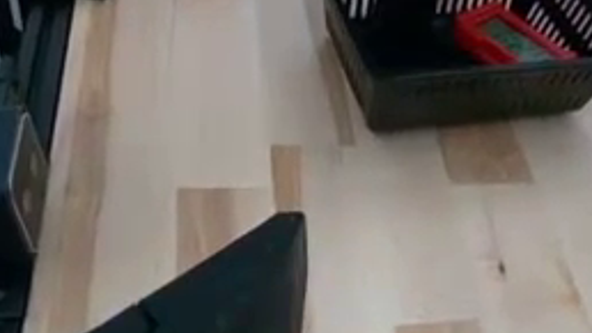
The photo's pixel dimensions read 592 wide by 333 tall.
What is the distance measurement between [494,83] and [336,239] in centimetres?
11.1

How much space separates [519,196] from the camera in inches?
14.32

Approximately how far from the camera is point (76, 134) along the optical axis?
36.0cm

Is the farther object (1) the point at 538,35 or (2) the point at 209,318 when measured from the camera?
(1) the point at 538,35

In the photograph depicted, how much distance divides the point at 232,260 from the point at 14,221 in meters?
0.213

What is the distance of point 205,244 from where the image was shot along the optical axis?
326 mm

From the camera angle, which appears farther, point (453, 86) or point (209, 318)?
point (453, 86)

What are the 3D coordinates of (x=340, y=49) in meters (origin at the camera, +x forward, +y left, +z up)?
(0.392, -0.025, 0.062)

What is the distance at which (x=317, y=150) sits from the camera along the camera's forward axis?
1.211 ft

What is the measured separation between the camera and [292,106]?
0.387 metres

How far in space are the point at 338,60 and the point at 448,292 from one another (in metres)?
0.153

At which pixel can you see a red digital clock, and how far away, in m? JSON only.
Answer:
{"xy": [503, 35], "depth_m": 0.403}

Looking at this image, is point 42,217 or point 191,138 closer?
point 42,217

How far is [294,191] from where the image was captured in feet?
1.149

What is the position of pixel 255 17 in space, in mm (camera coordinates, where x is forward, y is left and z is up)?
(432, 22, 86)

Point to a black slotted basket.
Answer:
(583,47)

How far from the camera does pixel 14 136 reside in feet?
0.938

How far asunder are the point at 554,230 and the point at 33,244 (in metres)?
0.230

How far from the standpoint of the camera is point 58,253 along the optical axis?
1.043 feet
